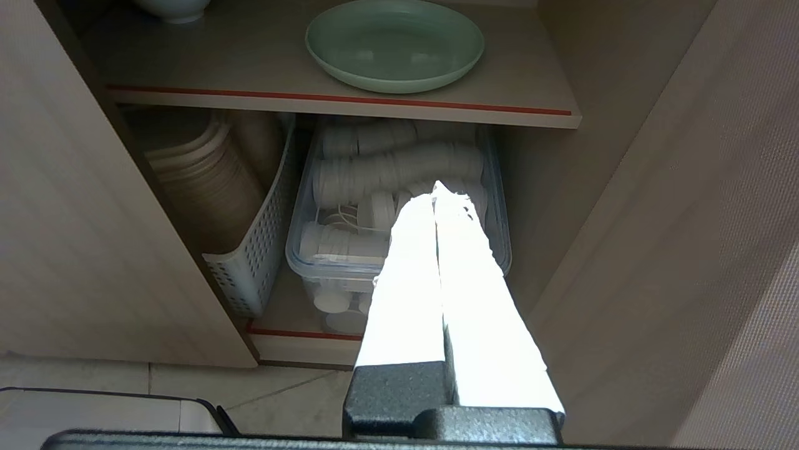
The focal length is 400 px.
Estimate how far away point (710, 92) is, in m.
0.220
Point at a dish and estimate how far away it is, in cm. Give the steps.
Pixel: (394, 44)
Edge pixels: (306, 47), (484, 47)
Span in the image = 484 − 306 = 178 px
Real span ≈ 19.7 cm
Depth = focal length × real span ÷ span in the image = 400 × 19.7 ÷ 178 = 44.3 cm
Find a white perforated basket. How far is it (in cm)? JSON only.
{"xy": [262, 250], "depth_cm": 64.0}
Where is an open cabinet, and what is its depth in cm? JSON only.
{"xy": [625, 207], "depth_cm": 30.4}
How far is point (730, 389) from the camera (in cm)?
21.5
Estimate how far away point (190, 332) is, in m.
0.562
